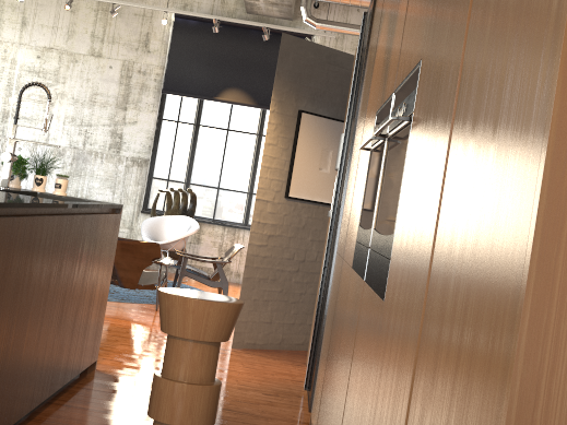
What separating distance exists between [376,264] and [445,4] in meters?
1.17

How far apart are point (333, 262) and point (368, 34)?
1598 mm

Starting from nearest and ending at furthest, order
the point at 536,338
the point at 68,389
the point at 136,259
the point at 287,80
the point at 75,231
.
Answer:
the point at 536,338, the point at 75,231, the point at 68,389, the point at 287,80, the point at 136,259

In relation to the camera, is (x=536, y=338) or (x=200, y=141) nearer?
(x=536, y=338)

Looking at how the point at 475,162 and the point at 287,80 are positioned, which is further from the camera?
the point at 287,80

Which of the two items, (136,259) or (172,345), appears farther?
(136,259)

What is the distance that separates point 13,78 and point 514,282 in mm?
16430

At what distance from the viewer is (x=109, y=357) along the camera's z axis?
794cm

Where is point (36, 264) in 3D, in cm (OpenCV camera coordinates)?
(-130, 27, 510)

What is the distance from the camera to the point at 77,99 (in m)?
16.8

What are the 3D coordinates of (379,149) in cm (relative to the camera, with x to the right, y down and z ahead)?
(43, -29, 435)

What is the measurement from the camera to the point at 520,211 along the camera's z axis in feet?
4.71

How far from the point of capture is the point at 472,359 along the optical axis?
5.31 ft

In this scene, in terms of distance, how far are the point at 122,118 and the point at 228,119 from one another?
1.85 meters

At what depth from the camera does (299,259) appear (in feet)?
32.5

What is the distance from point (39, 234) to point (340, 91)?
5477 mm

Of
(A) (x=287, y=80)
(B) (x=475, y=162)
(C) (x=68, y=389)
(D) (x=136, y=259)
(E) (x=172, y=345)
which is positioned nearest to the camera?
(B) (x=475, y=162)

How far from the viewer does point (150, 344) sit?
8.91 meters

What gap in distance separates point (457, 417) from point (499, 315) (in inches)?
11.2

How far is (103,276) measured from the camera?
23.1ft

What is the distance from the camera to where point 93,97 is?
55.2 feet

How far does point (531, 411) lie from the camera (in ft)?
4.39

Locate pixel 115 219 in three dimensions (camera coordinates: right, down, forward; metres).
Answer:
(-1.24, 0.05, 7.14)
